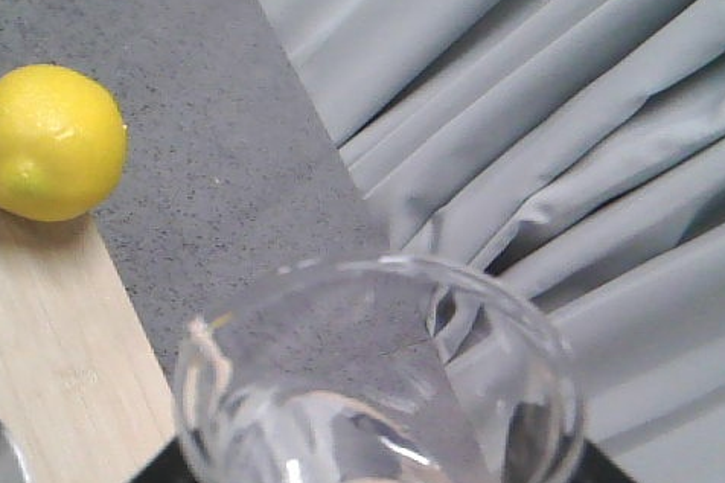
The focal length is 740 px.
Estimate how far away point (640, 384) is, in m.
0.605
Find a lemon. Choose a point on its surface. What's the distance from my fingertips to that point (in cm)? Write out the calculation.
Where the fingertips would meet: at (387, 459), depth ≈ 11.7 cm
Lemon: at (44, 131), depth ≈ 30.3 cm
Forward = object depth - fingertip depth = 30.3 - 11.7 = 18.6 cm
Right of the fingertips ≈ -13.7 cm
Down from the fingertips ≈ -8.2 cm
Distance = √(forward² + right² + down²) = √(18.6² + (-13.7)² + (-8.2)²) = 24.5 cm
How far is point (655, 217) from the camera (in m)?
0.554
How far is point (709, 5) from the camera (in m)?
0.530
